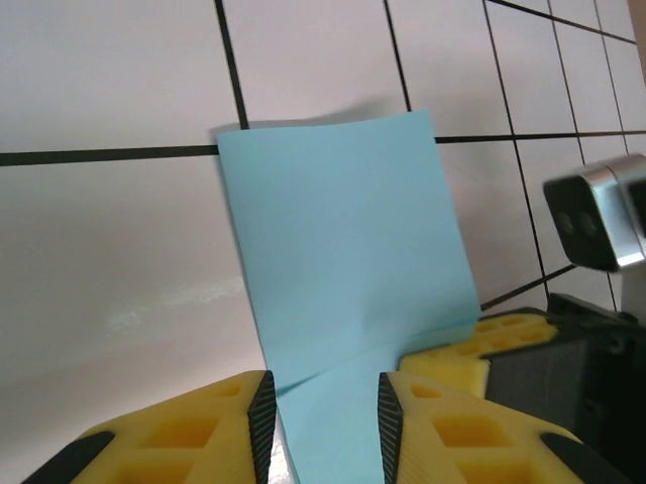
> The spot at <82, 52> from the sheet at <343, 242>, distance? Measure in inches. Format: JSON
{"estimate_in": 4.8}
> How distant is the spot at <102, 305> from the spot at <541, 225>? Measure in inches. Format: JSON
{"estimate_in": 11.0}
> Out of the sheet at <343, 242> and the spot at <541, 225>, which is closer in? Format: JSON
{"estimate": "sheet at <343, 242>"}
> What's the distance to the spot at <298, 176> from the camera position? Measure in inches. Format: JSON
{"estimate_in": 6.9}
> please estimate depth for the spot at <545, 268>
Measure in inches. Format: JSON
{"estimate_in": 11.0}
> Report the depth difference of the spot at <388, 169> with respect to the spot at <82, 52>. Measure in inches. Format: JSON
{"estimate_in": 2.8}
